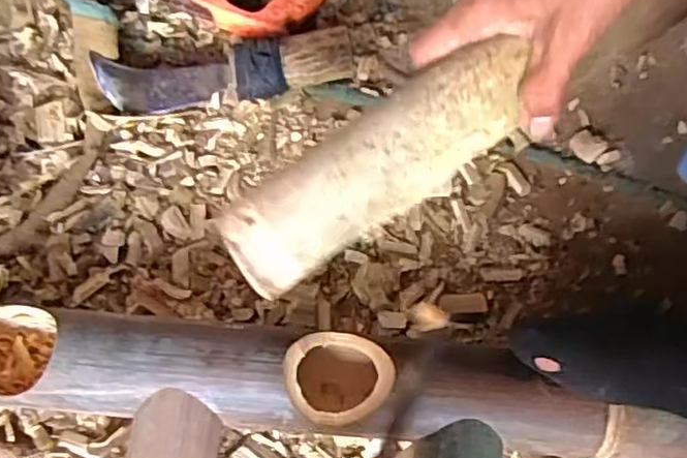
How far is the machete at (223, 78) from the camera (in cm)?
60.5
